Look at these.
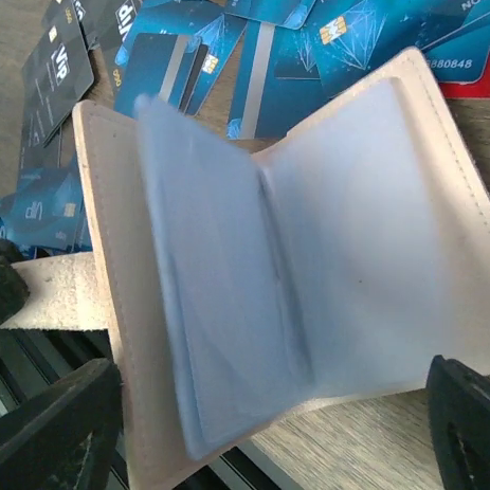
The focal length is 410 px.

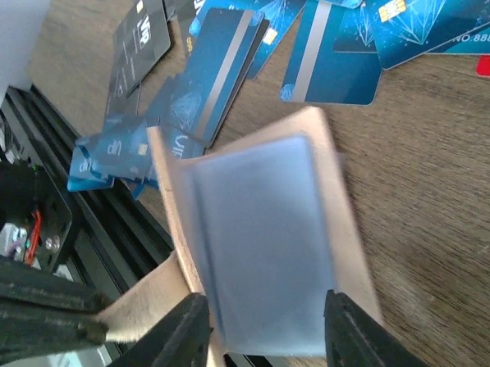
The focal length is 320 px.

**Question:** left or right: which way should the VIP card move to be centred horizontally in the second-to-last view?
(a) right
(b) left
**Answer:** a

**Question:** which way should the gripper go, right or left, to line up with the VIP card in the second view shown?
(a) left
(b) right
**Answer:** b

